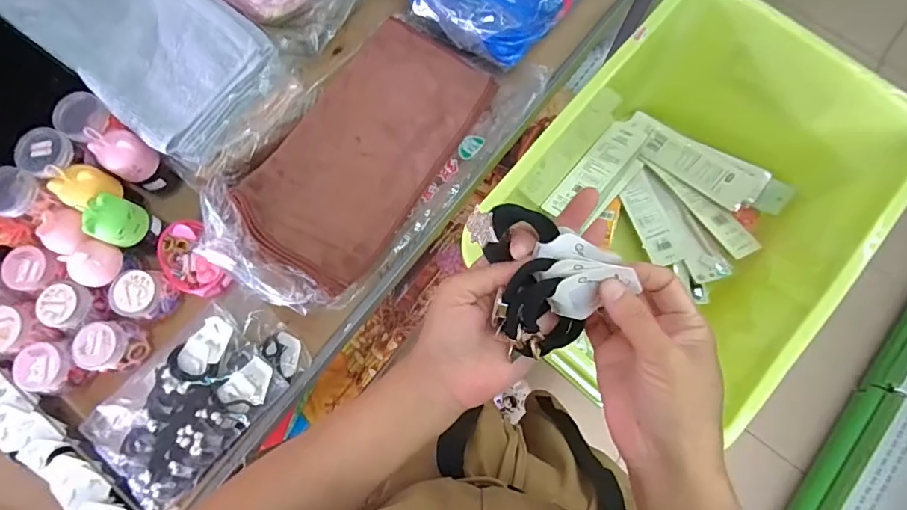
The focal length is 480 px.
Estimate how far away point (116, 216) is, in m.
0.52
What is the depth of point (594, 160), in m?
0.85
